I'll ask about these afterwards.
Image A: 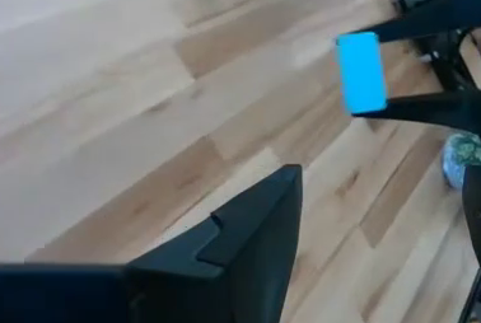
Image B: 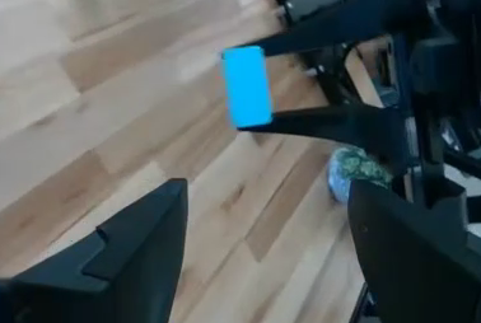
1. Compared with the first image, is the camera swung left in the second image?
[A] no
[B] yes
[A]
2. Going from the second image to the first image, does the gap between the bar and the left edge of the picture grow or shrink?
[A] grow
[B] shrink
[A]
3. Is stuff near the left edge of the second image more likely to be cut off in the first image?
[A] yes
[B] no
[B]
